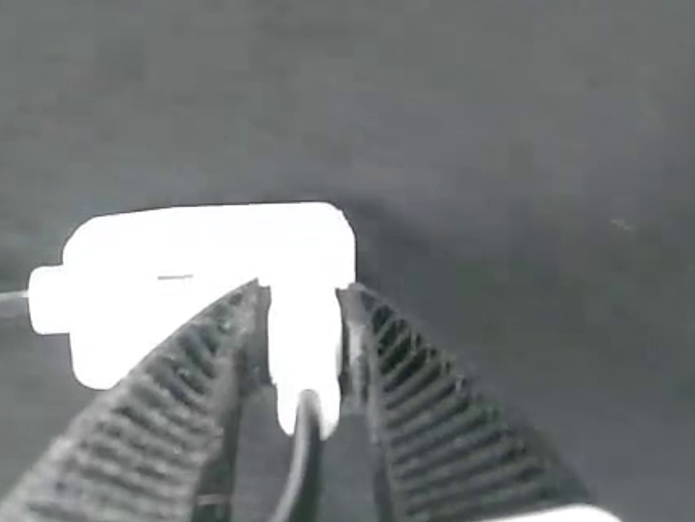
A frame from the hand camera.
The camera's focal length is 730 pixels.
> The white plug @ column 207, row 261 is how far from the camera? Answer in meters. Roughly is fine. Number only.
0.12
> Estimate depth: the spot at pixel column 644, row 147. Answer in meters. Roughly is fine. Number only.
0.13
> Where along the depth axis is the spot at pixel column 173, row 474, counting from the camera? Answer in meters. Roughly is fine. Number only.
0.09
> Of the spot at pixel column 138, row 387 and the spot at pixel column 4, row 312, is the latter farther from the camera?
Yep.
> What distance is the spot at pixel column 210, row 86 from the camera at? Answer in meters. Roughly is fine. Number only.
0.13
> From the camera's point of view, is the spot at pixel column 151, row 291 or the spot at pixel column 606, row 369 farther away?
spot at pixel column 606, row 369
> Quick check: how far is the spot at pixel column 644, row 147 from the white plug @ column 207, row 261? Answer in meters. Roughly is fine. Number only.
0.08
